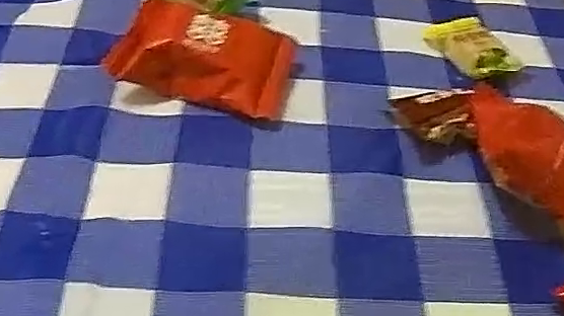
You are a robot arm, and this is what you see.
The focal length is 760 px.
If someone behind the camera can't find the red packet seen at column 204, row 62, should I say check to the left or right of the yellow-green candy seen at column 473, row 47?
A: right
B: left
B: left
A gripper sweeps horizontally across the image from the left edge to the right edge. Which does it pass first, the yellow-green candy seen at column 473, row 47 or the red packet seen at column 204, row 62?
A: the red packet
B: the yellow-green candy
A: the red packet
